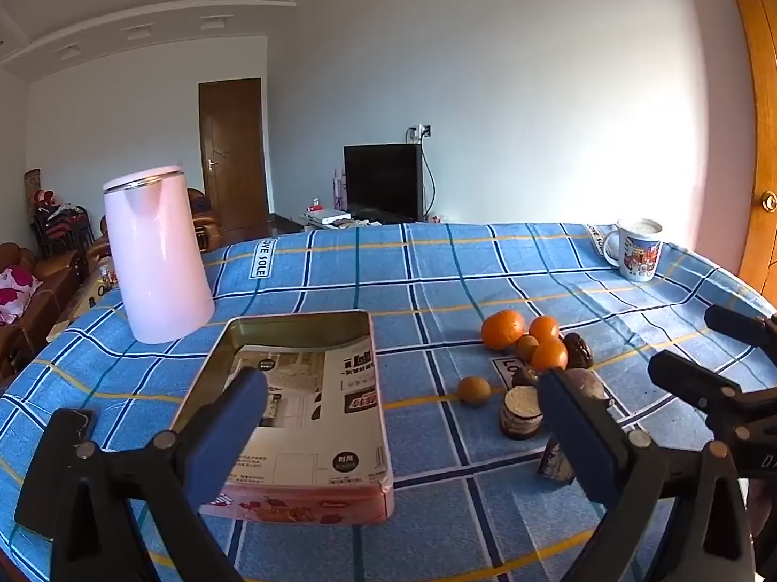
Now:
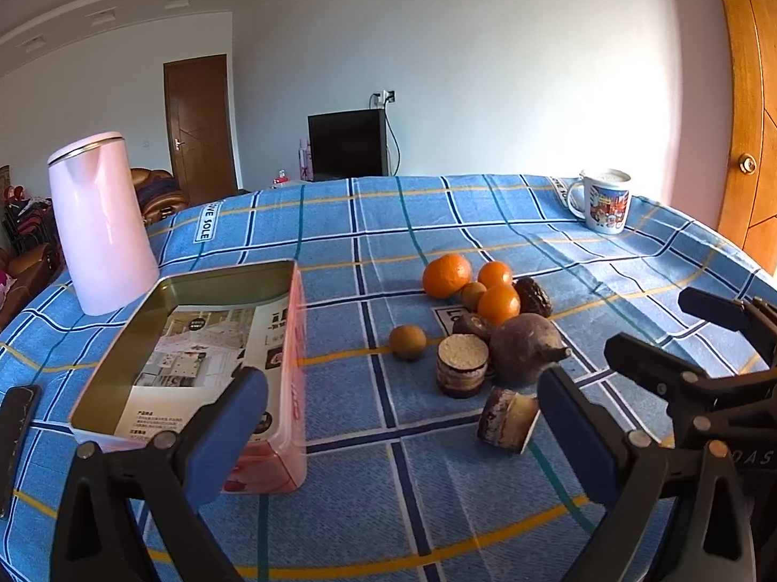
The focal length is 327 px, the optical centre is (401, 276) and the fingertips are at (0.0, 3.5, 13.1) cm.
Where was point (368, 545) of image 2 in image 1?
[452, 562]
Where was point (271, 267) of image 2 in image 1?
[344, 316]
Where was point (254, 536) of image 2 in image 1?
[350, 561]
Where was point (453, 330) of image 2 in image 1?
[514, 381]
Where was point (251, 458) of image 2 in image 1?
[359, 497]
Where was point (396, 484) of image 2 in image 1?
[472, 511]
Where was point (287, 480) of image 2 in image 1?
[382, 513]
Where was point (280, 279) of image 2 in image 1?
[350, 326]
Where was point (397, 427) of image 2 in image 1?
[470, 465]
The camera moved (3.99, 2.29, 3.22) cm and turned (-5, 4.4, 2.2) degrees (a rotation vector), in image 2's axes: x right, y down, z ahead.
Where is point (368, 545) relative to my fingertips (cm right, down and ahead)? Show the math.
Match in image 1: (452, 562)
Lens distortion: too large to triangulate
Estimated depth ≈ 11.5 cm
Right of the camera ≈ -1.5 cm
Down from the camera ≈ 12.7 cm
From the fingertips = (right, down, depth) - fingertips = (-1.5, 12.7, 11.5) - (0.0, 3.5, 13.1) = (-1.5, 9.2, -1.6) cm
Between the fingers? no
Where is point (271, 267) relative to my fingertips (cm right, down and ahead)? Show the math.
Match in image 1: (344, 316)
Lens distortion: too large to triangulate
Estimated depth ≈ 28.7 cm
Right of the camera ≈ -12.0 cm
Down from the camera ≈ -0.8 cm
From the fingertips = (right, down, depth) - fingertips = (-12.0, -0.8, 28.7) - (0.0, 3.5, 13.1) = (-12.0, -4.3, 15.6) cm
Between the fingers? no
